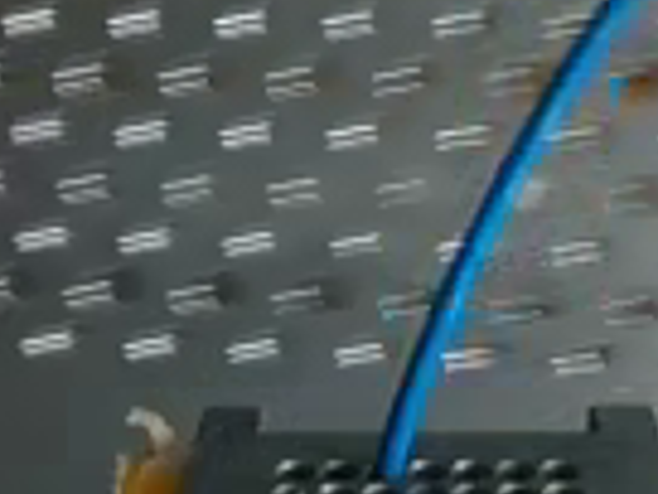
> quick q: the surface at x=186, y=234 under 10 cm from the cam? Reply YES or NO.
NO.
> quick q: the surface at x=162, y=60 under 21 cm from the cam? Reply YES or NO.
NO.
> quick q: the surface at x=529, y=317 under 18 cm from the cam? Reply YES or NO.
NO.
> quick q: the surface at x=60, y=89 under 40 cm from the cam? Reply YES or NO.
YES.
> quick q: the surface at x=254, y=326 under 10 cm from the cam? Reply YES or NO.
NO.
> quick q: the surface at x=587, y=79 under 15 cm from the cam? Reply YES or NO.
NO.
